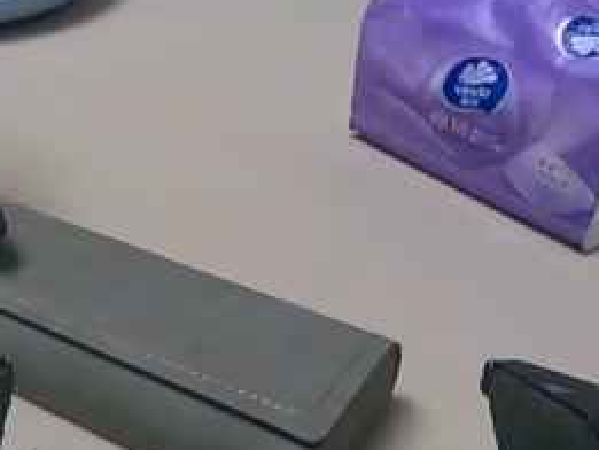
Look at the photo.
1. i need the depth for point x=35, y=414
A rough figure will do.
Approx. 237 mm.
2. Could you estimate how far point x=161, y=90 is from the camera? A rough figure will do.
Approx. 431 mm.
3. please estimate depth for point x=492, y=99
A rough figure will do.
Approx. 343 mm.
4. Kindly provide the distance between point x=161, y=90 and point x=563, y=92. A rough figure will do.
Approx. 186 mm.
